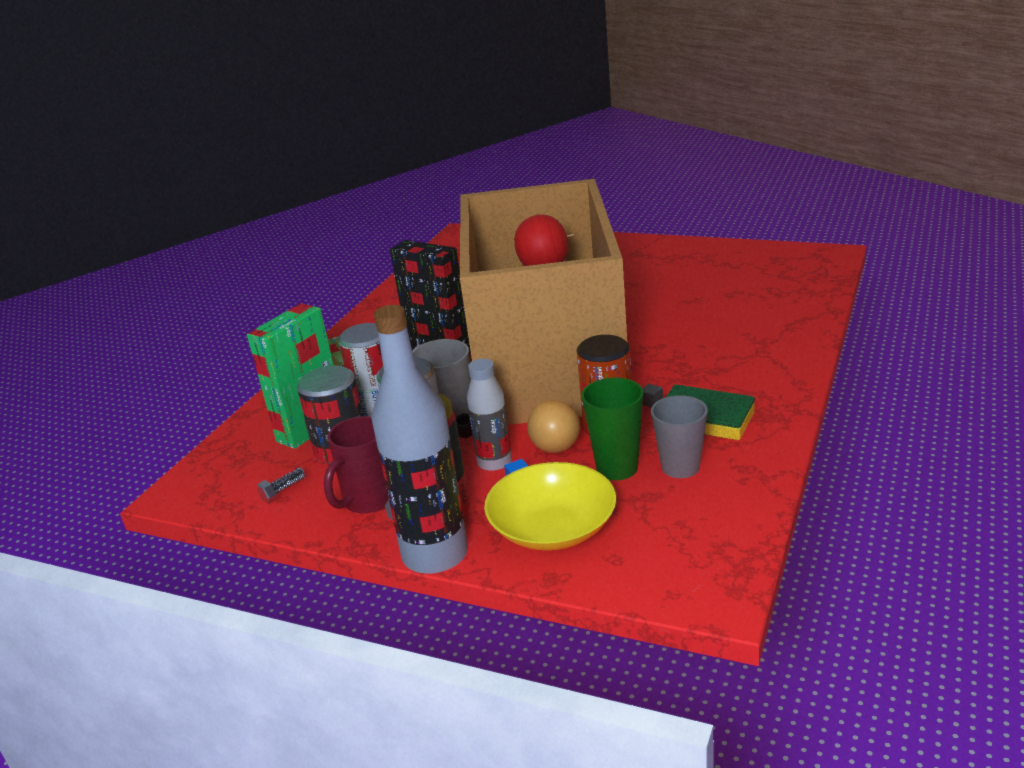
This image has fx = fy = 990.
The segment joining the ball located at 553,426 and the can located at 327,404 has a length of 1 ft.
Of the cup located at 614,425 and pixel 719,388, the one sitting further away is pixel 719,388.
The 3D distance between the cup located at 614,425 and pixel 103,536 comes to 6 ft.
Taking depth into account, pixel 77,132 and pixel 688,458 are 11 ft apart.
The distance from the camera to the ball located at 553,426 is 4 ft.
